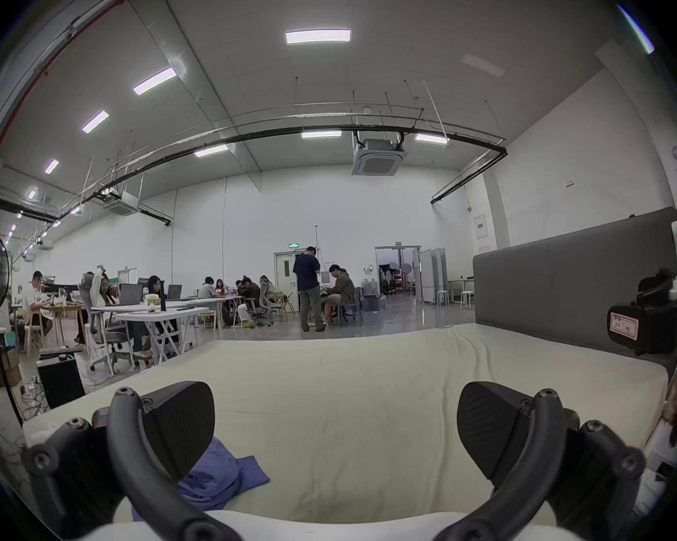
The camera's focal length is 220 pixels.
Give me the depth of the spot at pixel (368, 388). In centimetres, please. ~66 centimetres
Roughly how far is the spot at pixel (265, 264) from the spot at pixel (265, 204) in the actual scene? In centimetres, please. ~218 centimetres
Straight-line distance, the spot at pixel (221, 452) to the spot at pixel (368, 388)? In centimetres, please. ~50 centimetres
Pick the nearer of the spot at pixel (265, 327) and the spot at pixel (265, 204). the spot at pixel (265, 327)
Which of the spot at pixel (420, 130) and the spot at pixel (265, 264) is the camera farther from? the spot at pixel (265, 264)
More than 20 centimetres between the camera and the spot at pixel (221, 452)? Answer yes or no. yes
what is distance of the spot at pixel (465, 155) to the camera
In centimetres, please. ~657 centimetres
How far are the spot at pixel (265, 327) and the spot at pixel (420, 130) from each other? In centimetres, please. ~536 centimetres
